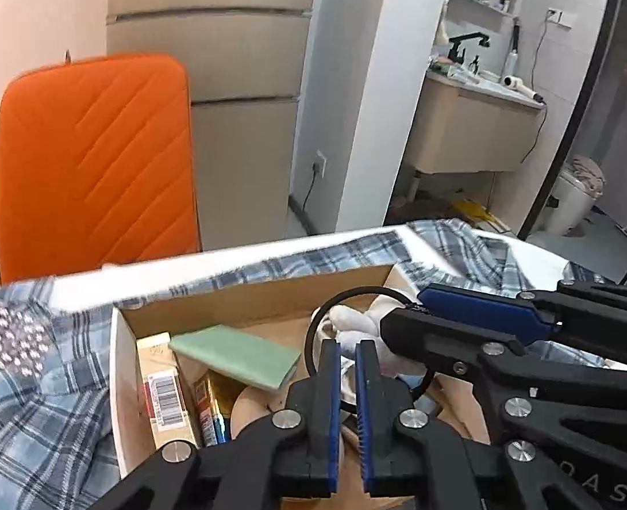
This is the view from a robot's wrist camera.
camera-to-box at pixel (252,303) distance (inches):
10.9
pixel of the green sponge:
(237,355)
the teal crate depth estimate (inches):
Not visible.
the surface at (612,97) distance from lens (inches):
80.0
